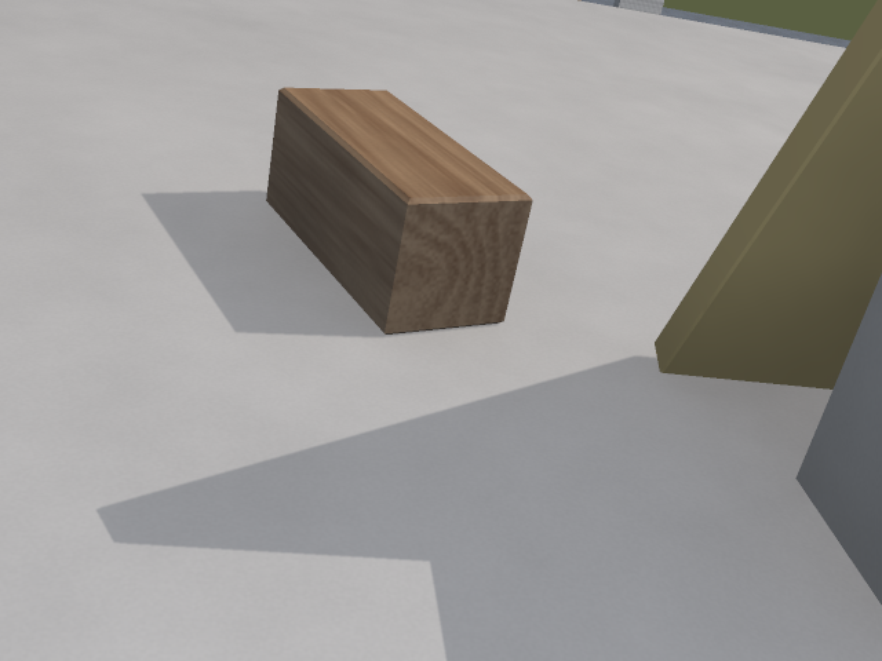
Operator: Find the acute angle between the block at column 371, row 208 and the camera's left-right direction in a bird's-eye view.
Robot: roughly 61°
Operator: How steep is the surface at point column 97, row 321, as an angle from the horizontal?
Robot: roughly 0°
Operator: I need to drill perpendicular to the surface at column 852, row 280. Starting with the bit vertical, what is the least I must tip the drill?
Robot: roughly 65°
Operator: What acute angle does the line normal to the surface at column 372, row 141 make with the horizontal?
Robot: roughly 90°
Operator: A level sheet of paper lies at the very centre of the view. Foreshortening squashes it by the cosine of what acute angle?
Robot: roughly 62°
